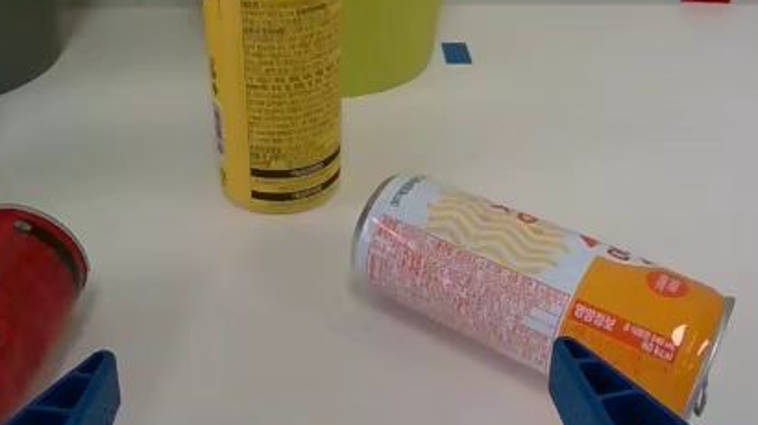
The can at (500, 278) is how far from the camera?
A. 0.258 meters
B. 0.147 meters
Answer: A. 0.258 meters
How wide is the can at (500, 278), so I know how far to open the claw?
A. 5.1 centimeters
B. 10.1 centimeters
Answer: A. 5.1 centimeters
